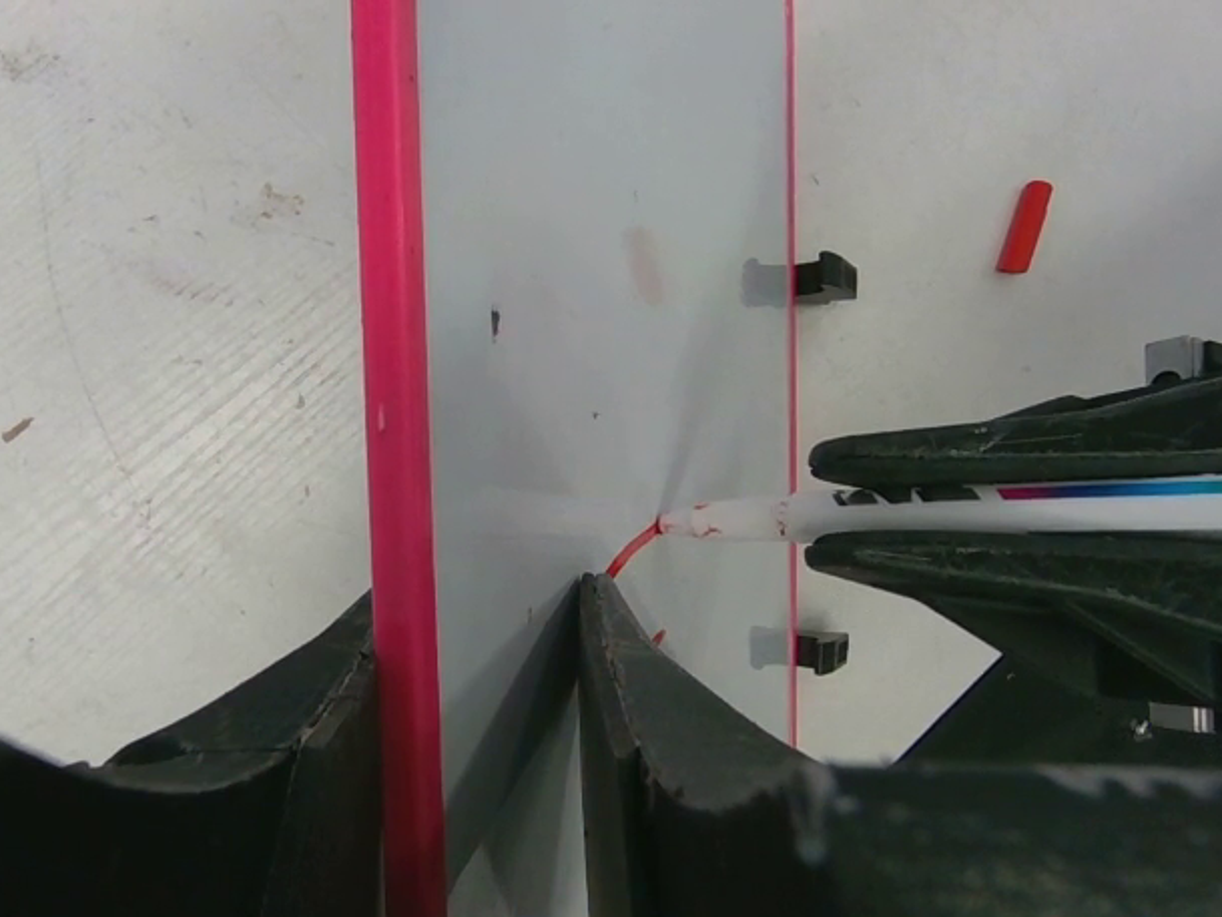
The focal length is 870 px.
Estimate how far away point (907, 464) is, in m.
0.14
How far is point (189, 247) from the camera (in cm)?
31.9
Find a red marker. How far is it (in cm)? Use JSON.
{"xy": [1038, 191], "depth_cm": 37.5}
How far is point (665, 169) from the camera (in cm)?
18.4
